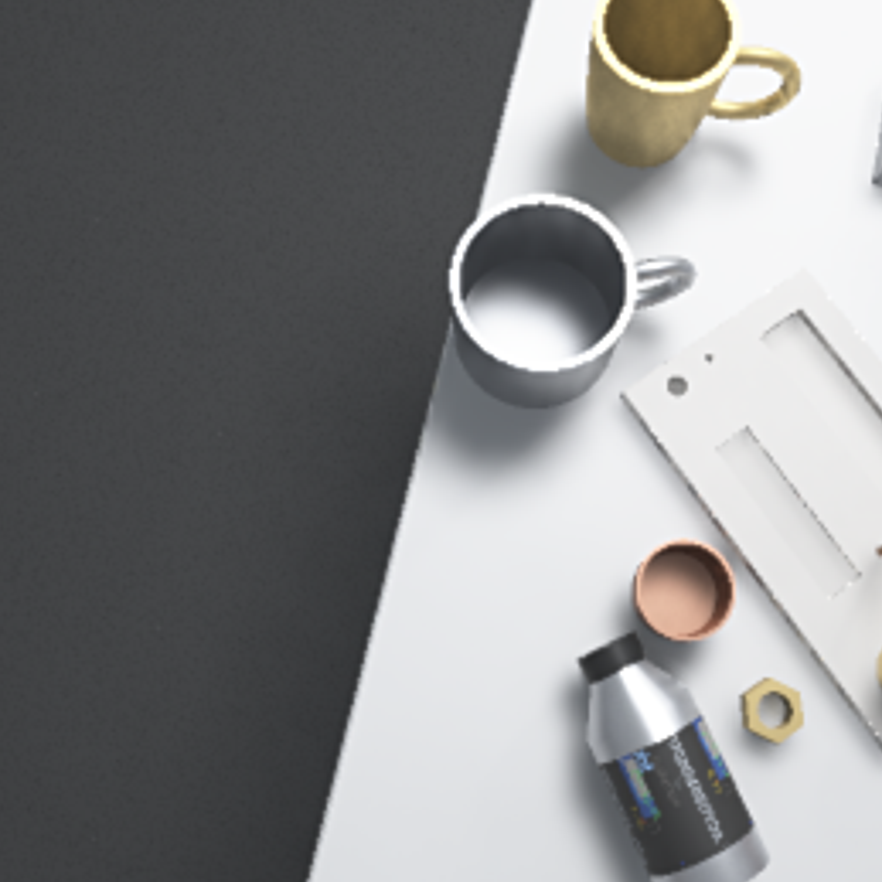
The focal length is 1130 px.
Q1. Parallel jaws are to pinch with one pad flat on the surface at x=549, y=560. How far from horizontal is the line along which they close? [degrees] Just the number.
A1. 90

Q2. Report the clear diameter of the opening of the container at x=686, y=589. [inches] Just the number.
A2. 1.7

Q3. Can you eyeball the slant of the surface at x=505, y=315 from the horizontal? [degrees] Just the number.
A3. 0

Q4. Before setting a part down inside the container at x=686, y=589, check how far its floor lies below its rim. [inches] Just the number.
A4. 1.1

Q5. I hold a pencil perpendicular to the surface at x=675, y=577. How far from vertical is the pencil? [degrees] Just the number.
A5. 1

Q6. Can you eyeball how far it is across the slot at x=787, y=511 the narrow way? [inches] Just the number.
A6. 0.8

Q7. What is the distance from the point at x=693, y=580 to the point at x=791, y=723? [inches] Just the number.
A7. 3.1

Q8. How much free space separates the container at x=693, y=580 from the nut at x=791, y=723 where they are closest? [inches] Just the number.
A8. 1.3

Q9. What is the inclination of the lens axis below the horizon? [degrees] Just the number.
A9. 78

